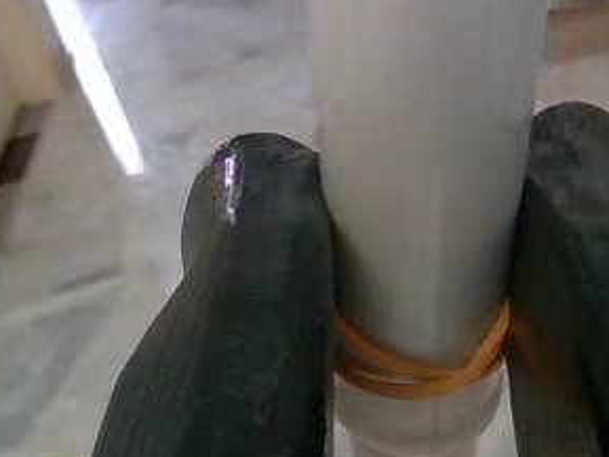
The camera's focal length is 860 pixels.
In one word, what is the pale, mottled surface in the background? Floor
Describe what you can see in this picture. Two dark gripper fingers hold a pale cylinder with an orange-brown band wrapped around its lower part, above a blurry, light, marbled floor with a bright streak of light at the upper left.
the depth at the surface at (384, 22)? 6.7 centimeters
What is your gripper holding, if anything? A pale, smooth cylindrical object
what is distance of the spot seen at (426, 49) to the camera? 6.7 centimeters
